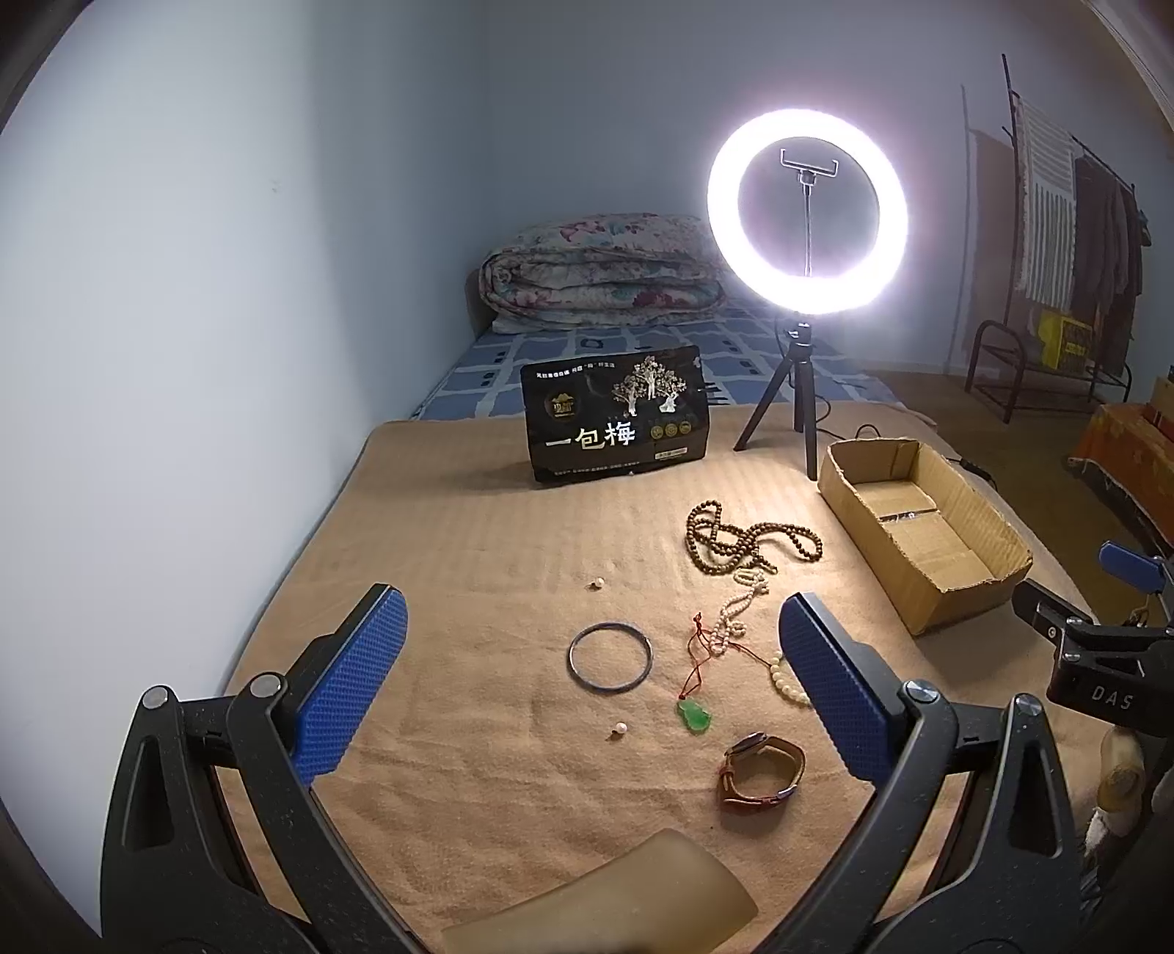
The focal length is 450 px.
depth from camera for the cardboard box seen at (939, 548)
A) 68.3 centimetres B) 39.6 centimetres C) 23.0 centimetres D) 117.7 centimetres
B
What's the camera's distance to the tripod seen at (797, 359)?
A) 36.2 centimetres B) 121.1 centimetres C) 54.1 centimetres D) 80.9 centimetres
C
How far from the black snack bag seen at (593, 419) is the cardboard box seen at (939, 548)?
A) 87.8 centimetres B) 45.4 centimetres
B
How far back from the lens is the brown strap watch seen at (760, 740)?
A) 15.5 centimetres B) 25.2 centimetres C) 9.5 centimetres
B
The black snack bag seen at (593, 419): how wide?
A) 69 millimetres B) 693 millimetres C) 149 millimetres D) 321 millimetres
C
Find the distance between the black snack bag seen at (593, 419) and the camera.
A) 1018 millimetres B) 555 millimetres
B
